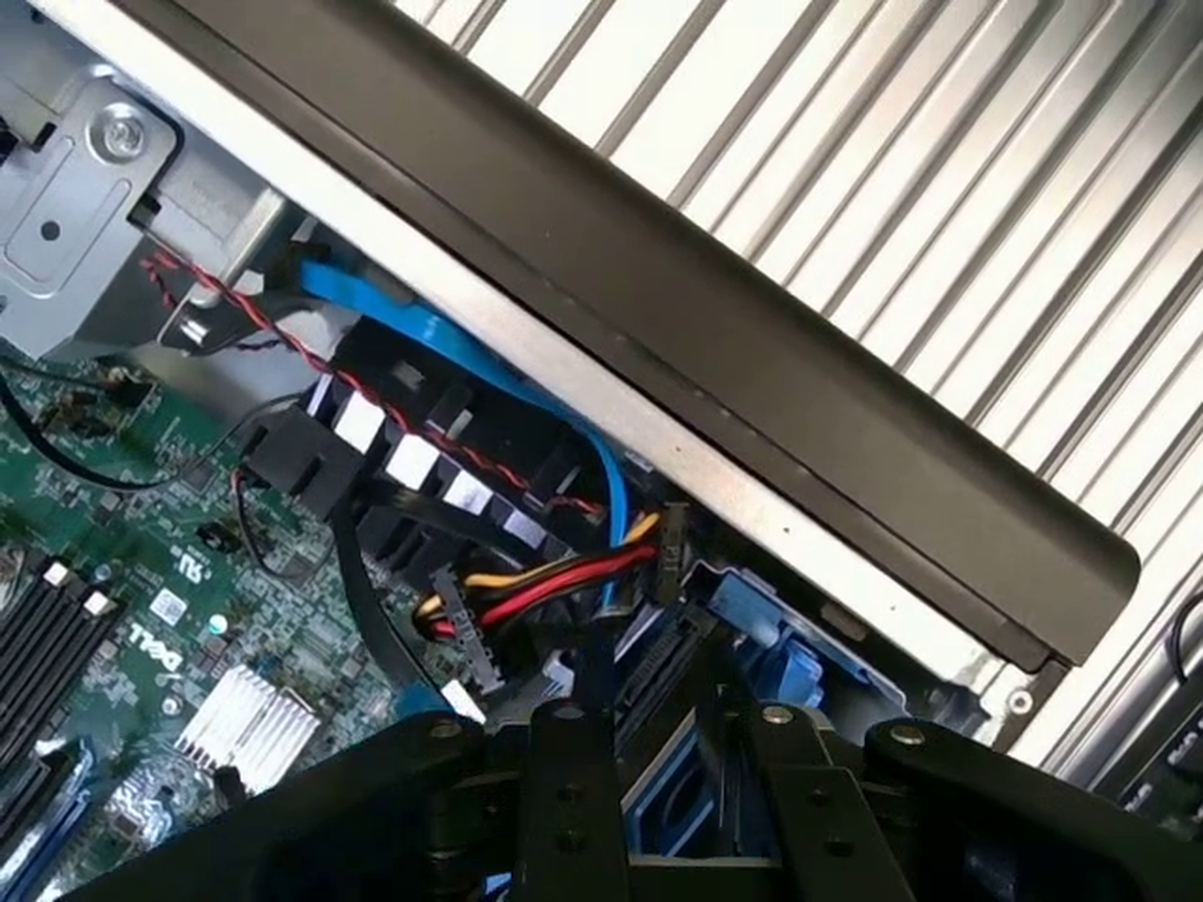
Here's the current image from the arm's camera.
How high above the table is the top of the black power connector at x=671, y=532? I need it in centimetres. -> 17.8 centimetres
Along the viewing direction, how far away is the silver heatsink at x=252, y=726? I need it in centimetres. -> 30.9 centimetres
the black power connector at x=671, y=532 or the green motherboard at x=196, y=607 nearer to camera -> the black power connector
